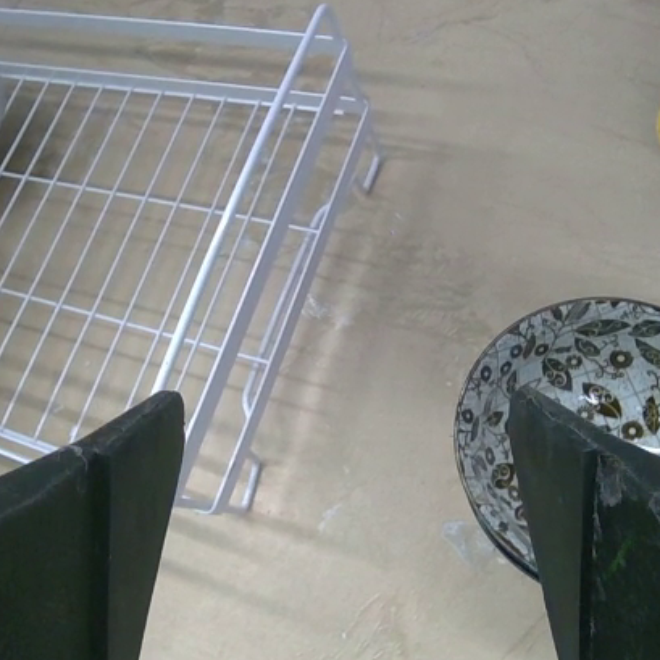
To put the grey leaf-patterned ceramic bowl located at 631,365 dead centre, is aiming the camera a bit more to the left the correct fix?
No
If you covered the right half of this photo with your hand, would most of the dish rack located at 133,241 still be visible?
Yes
